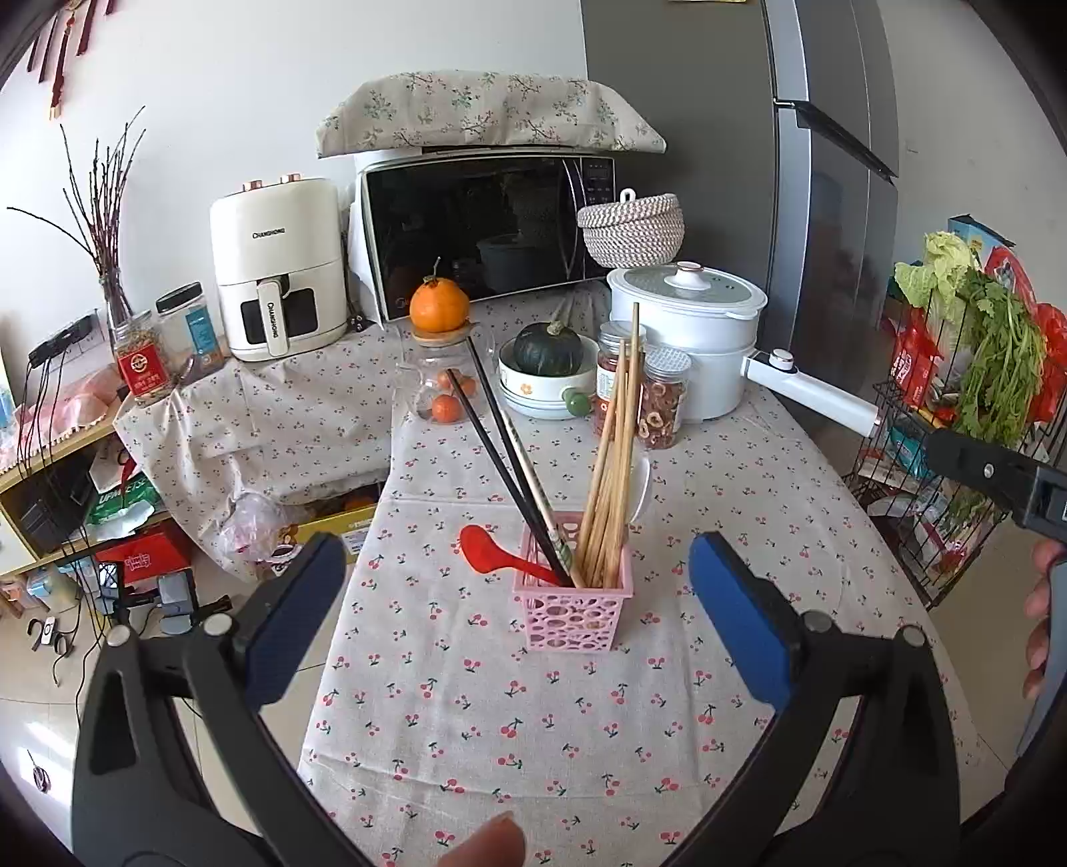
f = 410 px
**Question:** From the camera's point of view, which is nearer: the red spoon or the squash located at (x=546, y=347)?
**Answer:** the red spoon

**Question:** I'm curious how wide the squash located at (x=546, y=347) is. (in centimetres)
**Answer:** 9.8 centimeters

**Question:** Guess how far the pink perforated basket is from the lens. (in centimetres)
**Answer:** 26.3 centimeters

